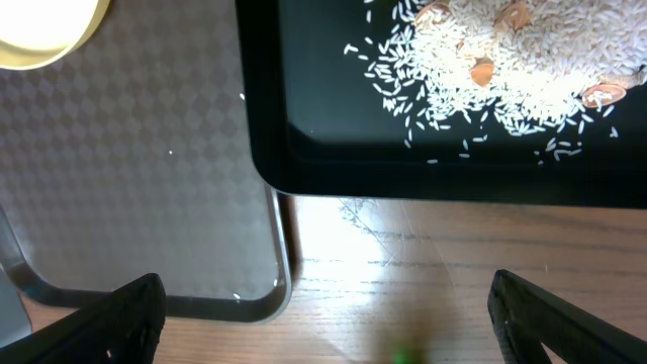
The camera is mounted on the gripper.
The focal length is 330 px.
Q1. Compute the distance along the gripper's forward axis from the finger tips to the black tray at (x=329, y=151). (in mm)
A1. 140 mm

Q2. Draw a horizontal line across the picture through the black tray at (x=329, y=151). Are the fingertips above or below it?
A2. below

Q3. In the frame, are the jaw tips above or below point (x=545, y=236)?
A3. below

